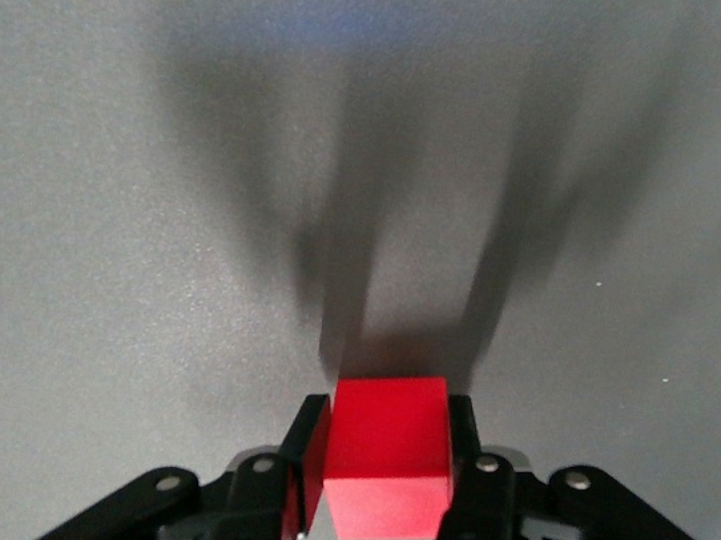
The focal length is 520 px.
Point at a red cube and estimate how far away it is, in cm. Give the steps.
Position in the image: (387, 464)
Opposite edges: (388, 379), (388, 539)
Size in pixels = 539 - 379 = 160 px
Actual size ≈ 4.3 cm
Distance = focal length × actual size / size in pixels = 520 × 4.3 / 160 = 14.0 cm
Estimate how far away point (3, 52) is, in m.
0.105
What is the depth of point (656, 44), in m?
0.121
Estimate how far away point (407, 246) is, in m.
0.139
